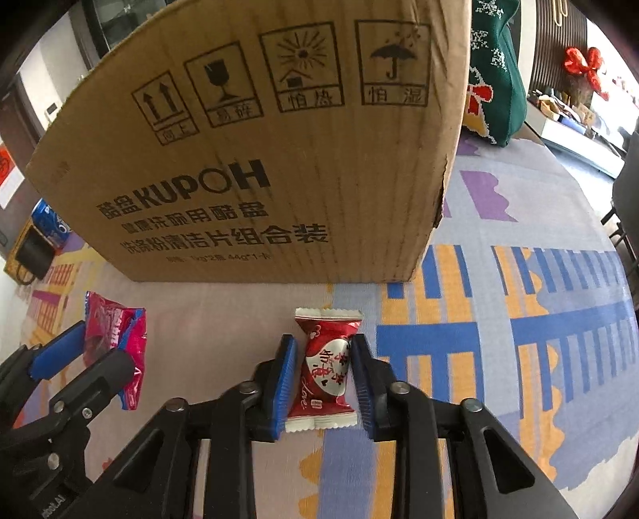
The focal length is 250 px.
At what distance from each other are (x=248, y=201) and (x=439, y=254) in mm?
122

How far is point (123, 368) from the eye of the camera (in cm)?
8.0

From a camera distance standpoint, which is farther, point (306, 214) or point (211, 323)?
point (211, 323)

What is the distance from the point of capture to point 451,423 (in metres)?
0.06

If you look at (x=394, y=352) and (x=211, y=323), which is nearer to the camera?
(x=394, y=352)

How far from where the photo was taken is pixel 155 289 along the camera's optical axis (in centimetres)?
16.9

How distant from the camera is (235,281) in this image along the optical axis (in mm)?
153

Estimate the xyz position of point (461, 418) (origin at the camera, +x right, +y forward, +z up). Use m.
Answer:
(0.045, 0.061, -0.047)

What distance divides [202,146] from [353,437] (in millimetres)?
139

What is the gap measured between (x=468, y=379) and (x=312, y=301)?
0.333 feet

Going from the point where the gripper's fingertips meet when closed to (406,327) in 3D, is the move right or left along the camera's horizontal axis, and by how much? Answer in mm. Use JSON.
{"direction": "right", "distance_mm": 45}

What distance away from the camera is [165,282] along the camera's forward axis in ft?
0.56

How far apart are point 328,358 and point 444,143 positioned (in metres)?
0.10

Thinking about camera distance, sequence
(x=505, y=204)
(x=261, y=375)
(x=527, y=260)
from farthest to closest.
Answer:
(x=505, y=204) > (x=527, y=260) > (x=261, y=375)

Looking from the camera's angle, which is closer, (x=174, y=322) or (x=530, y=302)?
(x=530, y=302)

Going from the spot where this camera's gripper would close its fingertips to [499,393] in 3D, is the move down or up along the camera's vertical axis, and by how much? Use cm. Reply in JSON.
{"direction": "down", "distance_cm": 3.0}

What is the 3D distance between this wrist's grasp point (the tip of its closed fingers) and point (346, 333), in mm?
17

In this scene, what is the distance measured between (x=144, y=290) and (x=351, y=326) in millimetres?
175

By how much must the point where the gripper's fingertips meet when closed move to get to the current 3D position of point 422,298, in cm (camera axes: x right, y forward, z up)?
(5.7, 0.7, 2.3)

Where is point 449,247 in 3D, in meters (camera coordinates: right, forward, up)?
(0.085, 0.150, 0.018)

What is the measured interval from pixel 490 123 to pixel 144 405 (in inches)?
15.37

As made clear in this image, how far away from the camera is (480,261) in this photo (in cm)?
14.1

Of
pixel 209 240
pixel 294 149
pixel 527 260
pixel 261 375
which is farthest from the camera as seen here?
pixel 527 260

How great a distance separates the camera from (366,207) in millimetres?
85

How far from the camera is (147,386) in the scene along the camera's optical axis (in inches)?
5.07

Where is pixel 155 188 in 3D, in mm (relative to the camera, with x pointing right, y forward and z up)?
(-68, 78, 35)

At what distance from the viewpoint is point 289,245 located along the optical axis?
11.1 centimetres
